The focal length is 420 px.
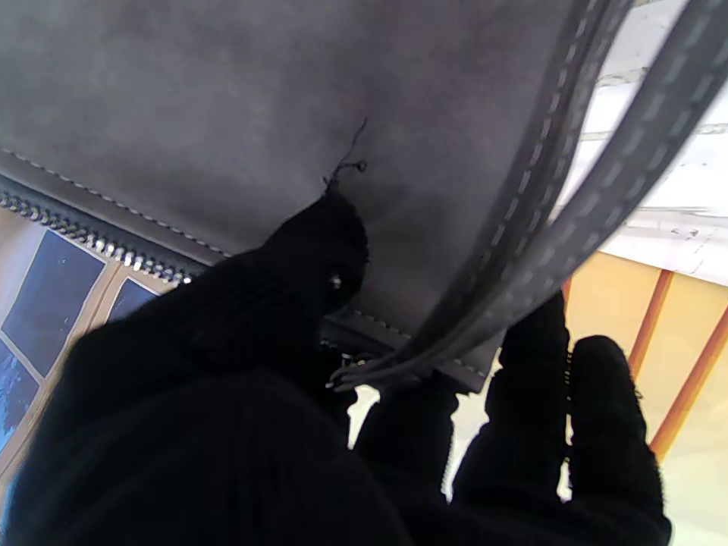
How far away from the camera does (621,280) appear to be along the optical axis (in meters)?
0.413

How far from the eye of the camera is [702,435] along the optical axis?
335 mm

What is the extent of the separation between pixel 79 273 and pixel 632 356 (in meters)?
0.835

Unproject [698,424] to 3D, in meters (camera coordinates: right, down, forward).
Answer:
(0.283, 0.128, 0.339)

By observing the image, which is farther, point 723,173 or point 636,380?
point 636,380

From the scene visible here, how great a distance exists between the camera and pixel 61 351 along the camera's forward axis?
68.4 centimetres

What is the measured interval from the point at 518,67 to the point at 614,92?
0.411ft

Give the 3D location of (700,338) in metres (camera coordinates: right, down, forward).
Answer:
(0.306, 0.060, 0.367)

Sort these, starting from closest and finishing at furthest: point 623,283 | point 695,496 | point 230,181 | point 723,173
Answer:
point 230,181
point 723,173
point 695,496
point 623,283

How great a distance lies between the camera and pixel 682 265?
1.249 ft

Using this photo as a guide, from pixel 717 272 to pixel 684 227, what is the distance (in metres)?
0.087

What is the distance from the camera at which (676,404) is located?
351mm

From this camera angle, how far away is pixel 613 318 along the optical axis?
0.399m

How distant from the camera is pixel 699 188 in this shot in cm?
26.6

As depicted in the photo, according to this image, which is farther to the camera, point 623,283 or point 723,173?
point 623,283

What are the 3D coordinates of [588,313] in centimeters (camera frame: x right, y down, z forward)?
(22.5, 4.1, 40.9)

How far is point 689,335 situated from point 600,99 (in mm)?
268

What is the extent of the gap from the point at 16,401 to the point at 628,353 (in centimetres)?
89.3

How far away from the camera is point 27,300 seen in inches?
30.38

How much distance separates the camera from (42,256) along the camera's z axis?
0.799 metres

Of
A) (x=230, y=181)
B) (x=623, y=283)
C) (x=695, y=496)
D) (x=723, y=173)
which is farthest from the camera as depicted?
(x=623, y=283)

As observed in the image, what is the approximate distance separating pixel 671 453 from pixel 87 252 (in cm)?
87.8

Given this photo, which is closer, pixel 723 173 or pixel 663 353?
pixel 723 173
